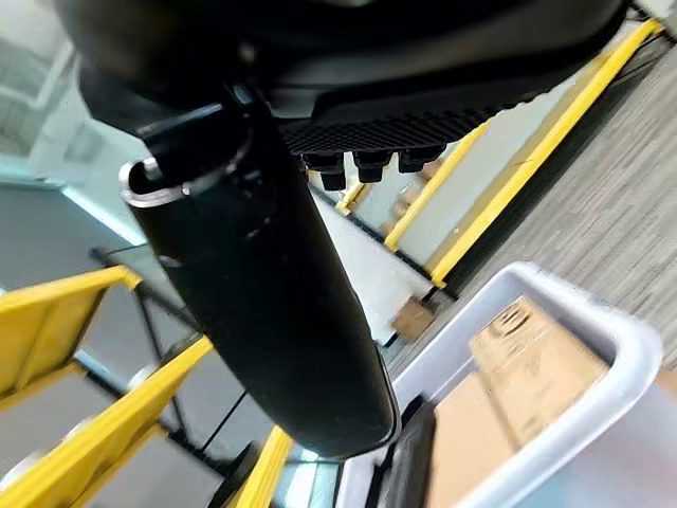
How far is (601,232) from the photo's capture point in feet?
3.855

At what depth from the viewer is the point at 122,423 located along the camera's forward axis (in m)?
0.729

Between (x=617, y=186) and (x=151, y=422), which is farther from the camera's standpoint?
(x=617, y=186)

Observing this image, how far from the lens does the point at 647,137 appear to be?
126.8cm

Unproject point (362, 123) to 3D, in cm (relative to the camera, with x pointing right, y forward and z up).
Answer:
(0.5, 6.7, 2.9)

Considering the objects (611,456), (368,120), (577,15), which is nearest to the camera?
(577,15)

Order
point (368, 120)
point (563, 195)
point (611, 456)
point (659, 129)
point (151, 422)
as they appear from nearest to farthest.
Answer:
point (368, 120) < point (611, 456) < point (151, 422) < point (659, 129) < point (563, 195)

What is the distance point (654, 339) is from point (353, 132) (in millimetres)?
363

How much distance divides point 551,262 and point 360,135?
153.7cm

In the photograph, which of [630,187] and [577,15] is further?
[630,187]

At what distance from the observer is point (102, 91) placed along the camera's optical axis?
0.160 feet

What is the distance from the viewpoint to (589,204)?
1.344 m

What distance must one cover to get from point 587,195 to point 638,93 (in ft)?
2.153

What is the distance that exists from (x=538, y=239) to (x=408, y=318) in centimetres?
78.8

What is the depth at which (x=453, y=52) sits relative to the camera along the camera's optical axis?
0.047m

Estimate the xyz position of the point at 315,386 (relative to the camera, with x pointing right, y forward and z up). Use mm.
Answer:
(-5, 70, -27)

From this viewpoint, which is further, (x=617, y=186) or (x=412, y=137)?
(x=617, y=186)

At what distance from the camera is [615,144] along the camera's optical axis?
1.454 m

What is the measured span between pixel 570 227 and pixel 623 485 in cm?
138.4

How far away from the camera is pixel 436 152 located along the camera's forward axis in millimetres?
99

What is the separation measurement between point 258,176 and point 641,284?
119.8 cm

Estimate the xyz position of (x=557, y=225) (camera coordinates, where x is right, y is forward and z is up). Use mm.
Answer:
(1008, 1464, 161)

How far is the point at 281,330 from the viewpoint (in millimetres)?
62
